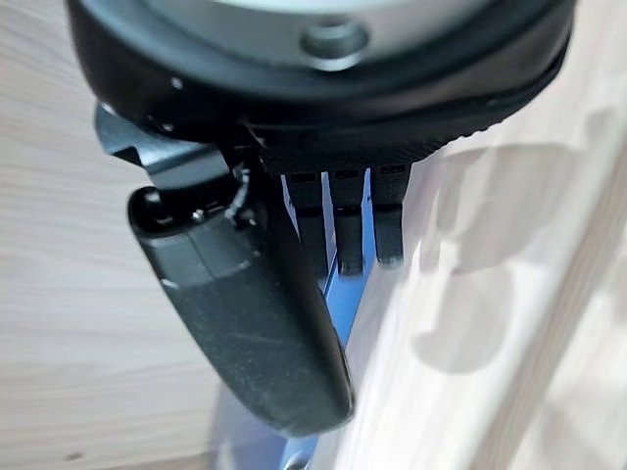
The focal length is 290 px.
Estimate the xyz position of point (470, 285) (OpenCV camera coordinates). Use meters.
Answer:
(0.090, 0.023, 0.168)

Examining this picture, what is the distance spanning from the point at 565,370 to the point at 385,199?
0.114 metres

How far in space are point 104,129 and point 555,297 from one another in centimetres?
17.9

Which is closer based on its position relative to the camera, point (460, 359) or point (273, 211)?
point (273, 211)

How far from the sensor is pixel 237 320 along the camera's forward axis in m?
0.063

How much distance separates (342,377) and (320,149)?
6.0 cm

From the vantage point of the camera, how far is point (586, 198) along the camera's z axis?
13.3 centimetres

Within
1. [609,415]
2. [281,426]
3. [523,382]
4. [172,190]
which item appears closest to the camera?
[172,190]

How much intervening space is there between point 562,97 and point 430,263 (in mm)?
106

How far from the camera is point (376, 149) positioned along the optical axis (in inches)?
2.61

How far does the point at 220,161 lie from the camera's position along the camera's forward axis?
57 millimetres

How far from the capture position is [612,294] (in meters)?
0.125

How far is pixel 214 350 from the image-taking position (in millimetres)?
67

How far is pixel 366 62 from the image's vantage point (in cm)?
4.6

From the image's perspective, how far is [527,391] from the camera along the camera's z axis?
0.144 m

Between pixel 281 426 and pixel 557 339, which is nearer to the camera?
pixel 281 426

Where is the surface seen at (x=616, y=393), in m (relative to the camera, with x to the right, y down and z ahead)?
(0.128, 0.063, 0.122)

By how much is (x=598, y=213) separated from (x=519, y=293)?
0.047 m

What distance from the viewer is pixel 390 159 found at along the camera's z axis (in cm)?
7.5

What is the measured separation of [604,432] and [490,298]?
0.226 ft

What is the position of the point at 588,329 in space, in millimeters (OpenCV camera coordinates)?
(121, 38, 130)

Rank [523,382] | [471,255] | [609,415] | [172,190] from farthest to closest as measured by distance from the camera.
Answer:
[471,255]
[523,382]
[609,415]
[172,190]

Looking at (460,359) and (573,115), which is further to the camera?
(460,359)
